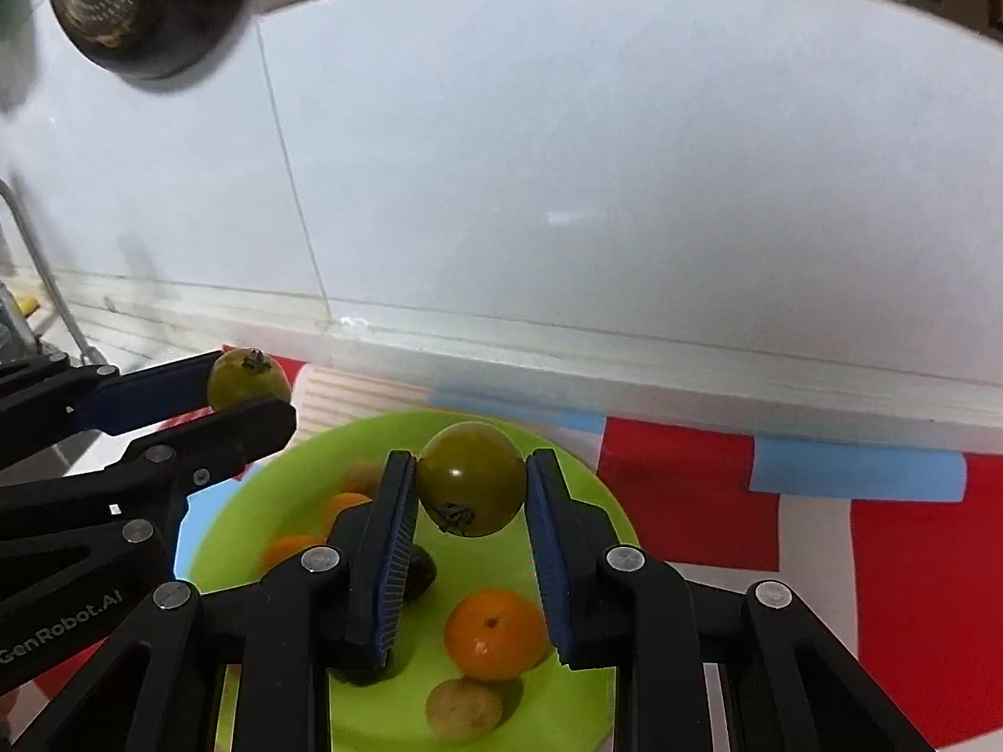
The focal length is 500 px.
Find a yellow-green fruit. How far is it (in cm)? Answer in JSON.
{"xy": [470, 480], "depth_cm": 10.4}
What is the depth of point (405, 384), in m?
0.31
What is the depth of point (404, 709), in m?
0.16
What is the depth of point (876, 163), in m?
0.15
